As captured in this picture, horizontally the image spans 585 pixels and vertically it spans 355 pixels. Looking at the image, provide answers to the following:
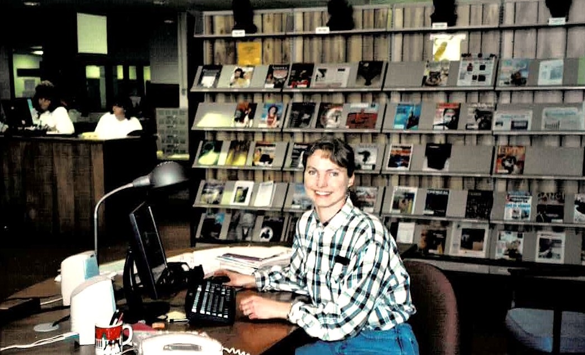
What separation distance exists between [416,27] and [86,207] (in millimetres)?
4179

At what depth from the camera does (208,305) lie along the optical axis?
7.02ft

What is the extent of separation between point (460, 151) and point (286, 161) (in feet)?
4.96

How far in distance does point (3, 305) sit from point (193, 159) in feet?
13.3

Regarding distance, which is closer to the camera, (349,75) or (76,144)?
(349,75)

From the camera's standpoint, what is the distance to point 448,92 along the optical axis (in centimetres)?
550

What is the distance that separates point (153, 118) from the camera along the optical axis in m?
11.5

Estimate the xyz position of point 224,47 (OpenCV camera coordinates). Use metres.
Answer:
(-0.64, -1.22, 6.11)

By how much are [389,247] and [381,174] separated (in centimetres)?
349

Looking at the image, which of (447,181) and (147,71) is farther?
(147,71)

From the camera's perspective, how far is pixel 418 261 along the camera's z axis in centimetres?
234

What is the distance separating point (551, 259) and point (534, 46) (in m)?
1.71

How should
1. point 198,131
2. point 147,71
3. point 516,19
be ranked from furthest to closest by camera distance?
point 147,71
point 198,131
point 516,19

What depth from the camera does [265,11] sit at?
5920 mm

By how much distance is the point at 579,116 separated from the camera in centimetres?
502

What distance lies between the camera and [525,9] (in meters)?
5.16

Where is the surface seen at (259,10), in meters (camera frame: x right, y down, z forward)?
(-0.31, -1.52, 5.91)

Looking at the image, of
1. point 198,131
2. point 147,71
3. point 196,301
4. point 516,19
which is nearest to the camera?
point 196,301

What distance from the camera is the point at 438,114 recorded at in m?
5.37

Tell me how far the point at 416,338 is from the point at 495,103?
353 cm

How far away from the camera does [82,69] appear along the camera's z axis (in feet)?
51.1

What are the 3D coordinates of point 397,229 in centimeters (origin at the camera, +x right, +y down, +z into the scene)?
(90, 45, 555)

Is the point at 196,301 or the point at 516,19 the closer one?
the point at 196,301
